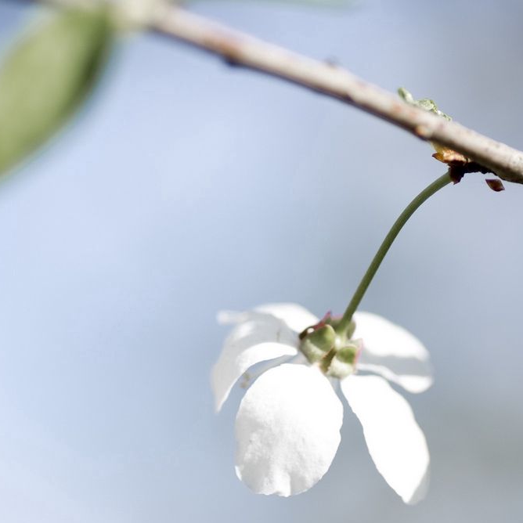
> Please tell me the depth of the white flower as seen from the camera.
around 5.0 inches
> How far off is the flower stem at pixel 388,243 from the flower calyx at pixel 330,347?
around 0.7 inches
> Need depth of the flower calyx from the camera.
around 5.4 inches
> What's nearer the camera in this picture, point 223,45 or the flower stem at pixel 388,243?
point 223,45
